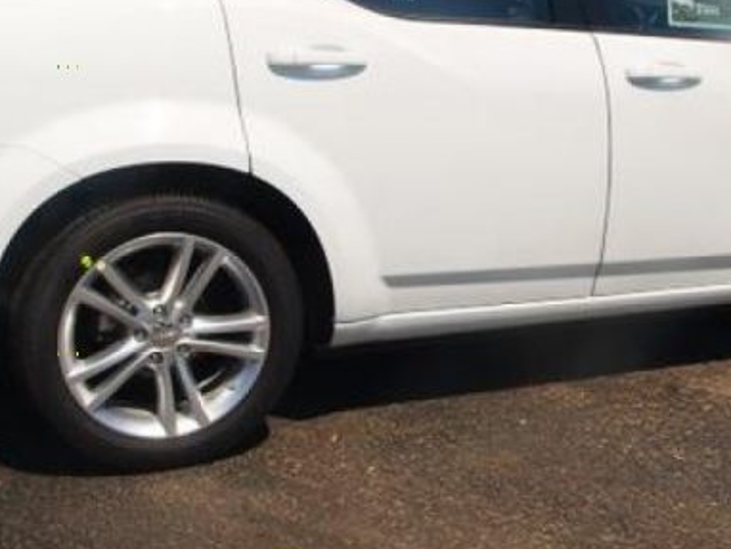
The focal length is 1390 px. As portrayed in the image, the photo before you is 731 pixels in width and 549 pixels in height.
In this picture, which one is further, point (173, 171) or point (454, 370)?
point (454, 370)

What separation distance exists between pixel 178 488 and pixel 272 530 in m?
0.36

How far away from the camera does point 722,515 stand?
342 centimetres

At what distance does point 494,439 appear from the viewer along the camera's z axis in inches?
154

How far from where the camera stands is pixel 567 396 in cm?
426

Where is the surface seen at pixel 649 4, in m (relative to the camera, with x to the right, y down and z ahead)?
(0.84, -0.80, 4.08)

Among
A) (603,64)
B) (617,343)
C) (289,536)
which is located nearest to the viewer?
(289,536)

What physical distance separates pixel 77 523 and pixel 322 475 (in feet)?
2.15

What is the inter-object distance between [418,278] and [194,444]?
747mm

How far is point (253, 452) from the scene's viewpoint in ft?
12.6

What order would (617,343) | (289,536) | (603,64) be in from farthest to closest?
(617,343) > (603,64) > (289,536)

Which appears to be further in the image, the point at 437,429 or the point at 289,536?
the point at 437,429

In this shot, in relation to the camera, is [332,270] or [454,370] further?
[454,370]

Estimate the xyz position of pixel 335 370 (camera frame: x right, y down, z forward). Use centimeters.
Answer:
(-10, 31, 455)

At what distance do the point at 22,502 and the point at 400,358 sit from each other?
1.55 meters

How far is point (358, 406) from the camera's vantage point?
4.20 metres

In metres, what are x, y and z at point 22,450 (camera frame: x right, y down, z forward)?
(-0.93, 0.47, 3.82)

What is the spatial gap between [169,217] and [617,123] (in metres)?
1.31

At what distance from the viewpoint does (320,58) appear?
3594 millimetres

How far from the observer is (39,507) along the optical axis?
11.3 ft

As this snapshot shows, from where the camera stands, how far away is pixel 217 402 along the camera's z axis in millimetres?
3707

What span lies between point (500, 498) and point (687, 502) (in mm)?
476

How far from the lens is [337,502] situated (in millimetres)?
3515
